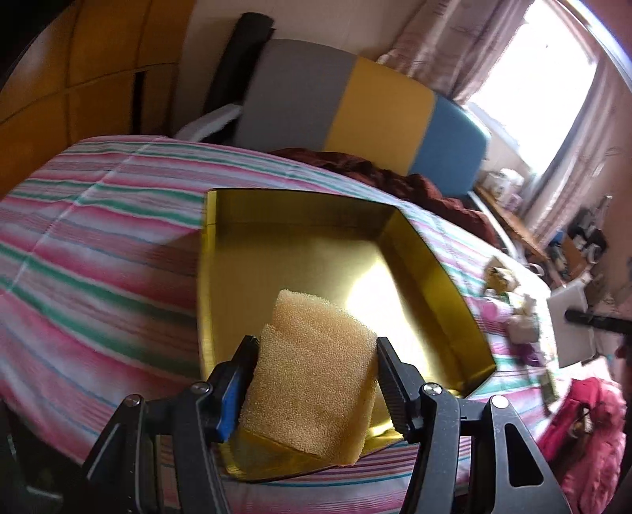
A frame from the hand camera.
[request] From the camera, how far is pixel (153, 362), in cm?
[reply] 16.1 centimetres.
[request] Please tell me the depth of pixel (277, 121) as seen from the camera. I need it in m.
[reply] 0.821 metres.
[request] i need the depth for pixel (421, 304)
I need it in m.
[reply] 0.302 metres.
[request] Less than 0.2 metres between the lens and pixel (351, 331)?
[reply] Yes.
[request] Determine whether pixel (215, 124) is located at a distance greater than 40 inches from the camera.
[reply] No.
